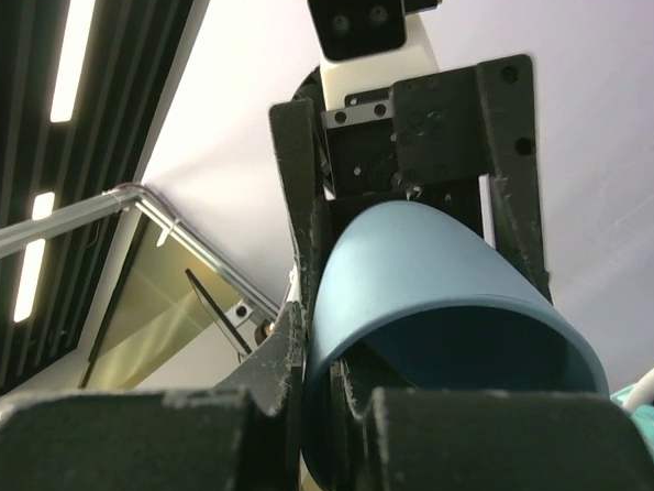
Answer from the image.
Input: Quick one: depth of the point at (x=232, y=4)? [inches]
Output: 27.8
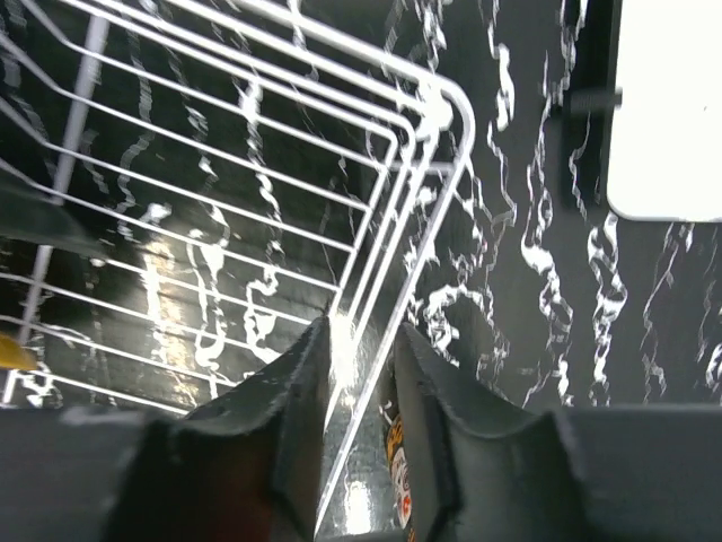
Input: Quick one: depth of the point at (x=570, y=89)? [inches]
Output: 12.5
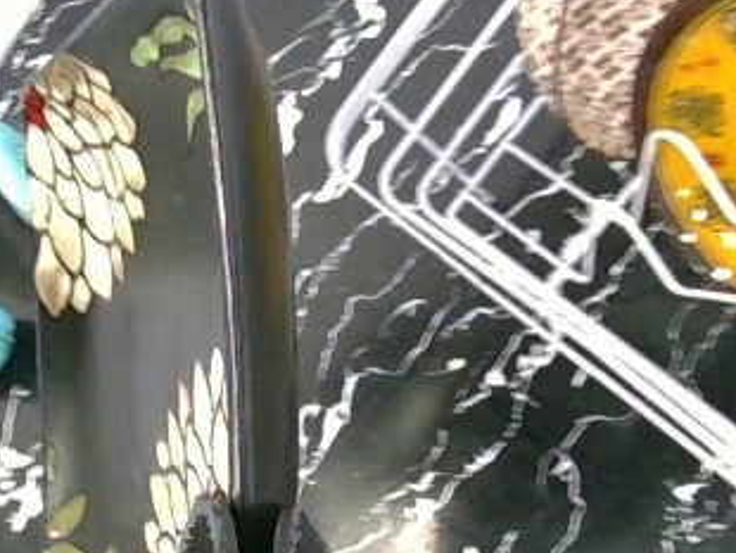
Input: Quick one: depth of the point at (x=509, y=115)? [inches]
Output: 18.8
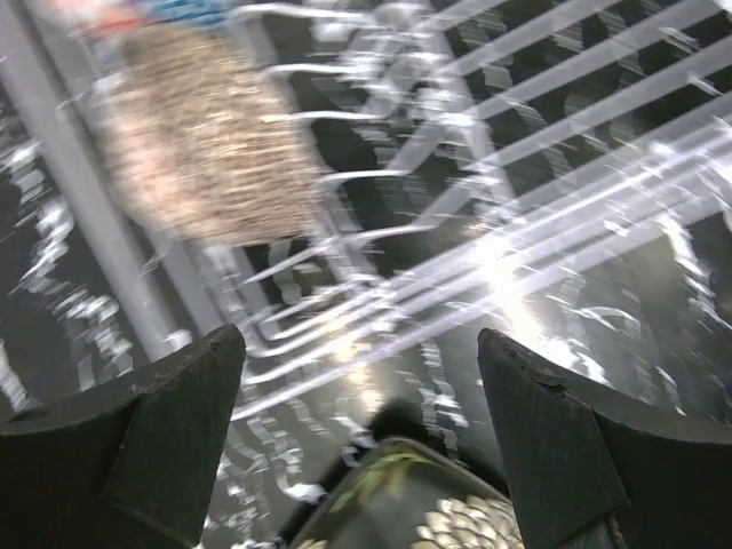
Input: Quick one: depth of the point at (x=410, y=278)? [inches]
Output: 12.2
